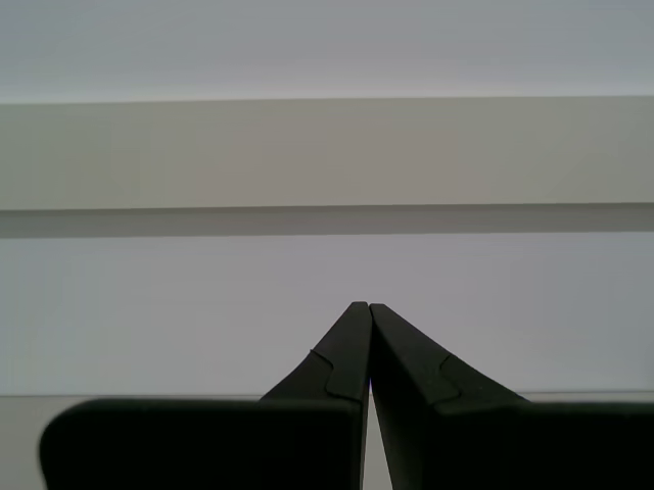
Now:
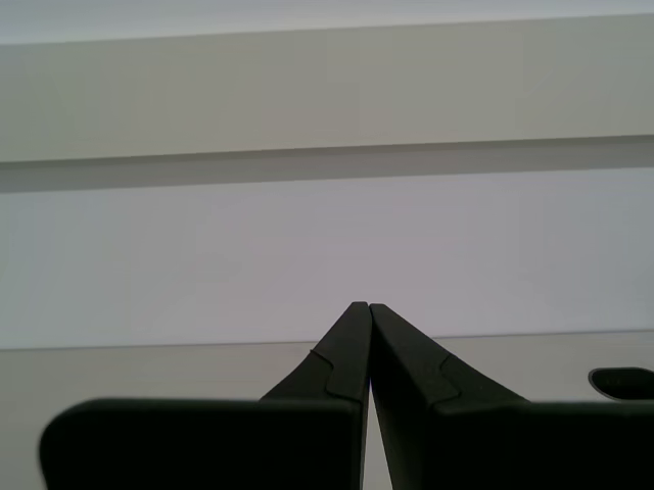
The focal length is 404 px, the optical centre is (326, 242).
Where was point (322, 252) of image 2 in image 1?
[323, 306]
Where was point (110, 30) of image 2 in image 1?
[108, 85]
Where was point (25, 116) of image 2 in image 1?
[16, 172]
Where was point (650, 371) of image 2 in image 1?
out of view
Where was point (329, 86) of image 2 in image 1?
[334, 146]
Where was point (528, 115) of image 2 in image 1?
[537, 177]
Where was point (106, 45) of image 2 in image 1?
[103, 102]
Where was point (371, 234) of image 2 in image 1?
[374, 288]
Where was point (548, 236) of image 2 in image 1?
[554, 292]
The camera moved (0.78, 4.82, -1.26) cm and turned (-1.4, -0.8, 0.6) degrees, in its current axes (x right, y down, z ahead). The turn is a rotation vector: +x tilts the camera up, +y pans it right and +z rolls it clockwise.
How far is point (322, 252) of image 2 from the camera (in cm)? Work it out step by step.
Same point in image 1: (323, 306)
Lens distortion: small
Corrected for the turn = (323, 306) rotated by (1.4, 0.8, -0.6) degrees = (329, 296)
Parallax in y = 296 - 252 = 44 px
Pixels from centre = 296 - 242 = 54 px
Depth = (focal length * move down - pixels from centre * move ahead) / parallax = (404 * 4.82 - 54 * (-1.26)) / 44 = (1947.28 - (-68.04)) / 44 = 2015.32 / 44 = 45.8 cm
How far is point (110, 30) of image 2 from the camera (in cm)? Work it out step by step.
Same point in image 1: (108, 85)
Lens distortion: small
Corrected for the turn = (108, 85) rotated by (1.4, 0.8, -0.6) degrees = (111, 77)
Parallax in y = 77 - 30 = 47 px
Pixels from centre = 77 - 242 = -165 px
Depth = (focal length * move down - pixels from centre * move ahead) / parallax = (404 * 4.82 - (-165) * (-1.26)) / 47 = (1947.28 - 207.9) / 47 = 1739.38 / 47 = 37.0 cm
